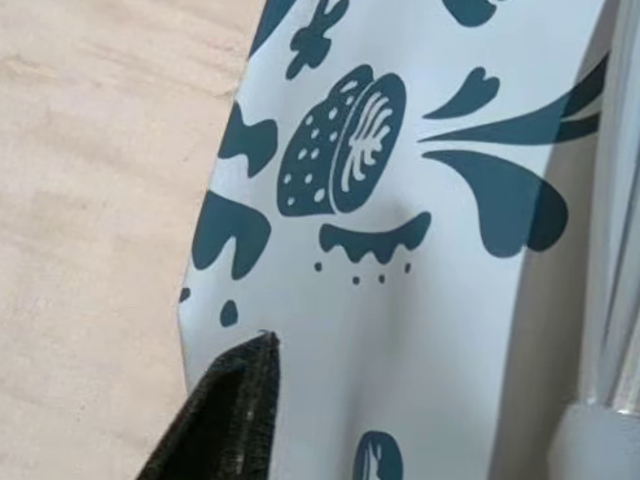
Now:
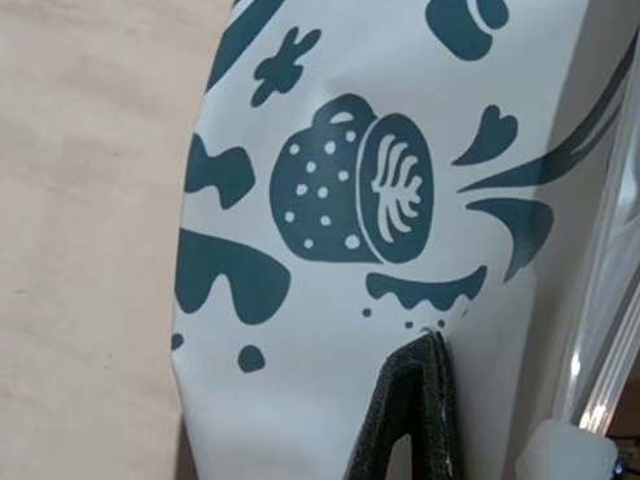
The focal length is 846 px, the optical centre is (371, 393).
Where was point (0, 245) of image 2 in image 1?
out of view
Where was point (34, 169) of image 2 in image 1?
[4, 227]
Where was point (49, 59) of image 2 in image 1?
[18, 117]
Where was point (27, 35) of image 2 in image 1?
out of view
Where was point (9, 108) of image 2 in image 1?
out of view
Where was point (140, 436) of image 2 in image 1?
out of view
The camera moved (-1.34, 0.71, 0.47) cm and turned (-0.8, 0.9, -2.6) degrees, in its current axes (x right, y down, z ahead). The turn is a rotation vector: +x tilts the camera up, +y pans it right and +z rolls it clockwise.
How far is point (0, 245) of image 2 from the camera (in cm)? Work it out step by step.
In image 1: out of view, so can't triangulate
Depth ≈ 23.4 cm
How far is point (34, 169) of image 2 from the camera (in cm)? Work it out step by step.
In image 1: (4, 227)
Lens distortion: small
Corrected for the turn = (4, 227) rotated by (0.8, -0.9, 2.6) degrees = (-5, 197)
Disparity in x = -5 − 34 = -39 px
Pixels from centre = -5 − 371 = -376 px
Depth = (focal length × move right − pixels from centre × move ahead) ÷ disparity = (846 × (-1.34) − (-376) × 0.47) ÷ (-39) = (-1133.64 − (-176.72)) ÷ (-39) = -956.92 ÷ (-39) = 24.5 cm
